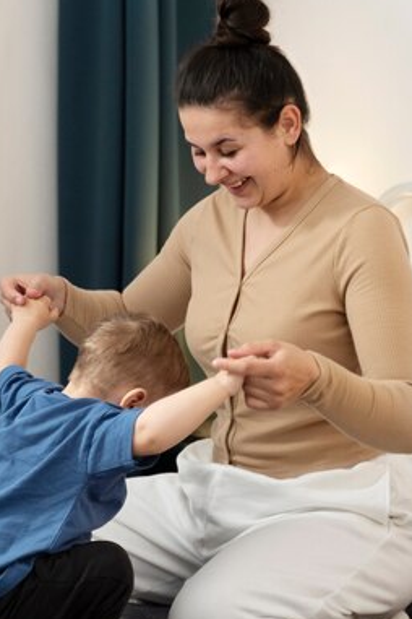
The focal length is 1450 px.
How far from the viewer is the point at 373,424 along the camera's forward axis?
192 cm

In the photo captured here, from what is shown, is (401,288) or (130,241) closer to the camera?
(401,288)

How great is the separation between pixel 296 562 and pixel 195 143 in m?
0.63

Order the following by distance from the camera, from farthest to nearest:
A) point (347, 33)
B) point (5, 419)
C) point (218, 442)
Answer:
point (347, 33) → point (218, 442) → point (5, 419)

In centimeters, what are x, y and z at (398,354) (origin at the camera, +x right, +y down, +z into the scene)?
(26, 6, 199)

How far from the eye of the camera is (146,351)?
6.15 ft

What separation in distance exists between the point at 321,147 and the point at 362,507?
4.93 ft

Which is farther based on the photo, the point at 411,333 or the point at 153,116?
the point at 153,116

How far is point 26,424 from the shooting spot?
70.4 inches

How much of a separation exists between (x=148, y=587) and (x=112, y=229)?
4.57 ft

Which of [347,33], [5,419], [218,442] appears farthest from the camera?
[347,33]

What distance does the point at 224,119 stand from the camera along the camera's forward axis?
2108 mm

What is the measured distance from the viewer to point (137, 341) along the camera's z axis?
1871 mm

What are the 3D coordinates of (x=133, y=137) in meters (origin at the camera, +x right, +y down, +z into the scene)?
(-0.17, -0.40, 3.38)

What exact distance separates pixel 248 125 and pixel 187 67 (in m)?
0.14

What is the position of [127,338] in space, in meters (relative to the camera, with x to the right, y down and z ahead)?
(-0.10, 0.04, 1.87)

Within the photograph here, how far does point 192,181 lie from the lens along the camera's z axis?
3.62m

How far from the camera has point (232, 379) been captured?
5.67 ft

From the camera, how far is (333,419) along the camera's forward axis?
190 cm

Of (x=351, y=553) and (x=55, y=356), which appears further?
(x=55, y=356)

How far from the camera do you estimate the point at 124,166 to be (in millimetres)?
3420

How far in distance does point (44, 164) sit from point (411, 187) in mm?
864

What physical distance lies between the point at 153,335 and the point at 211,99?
420 millimetres
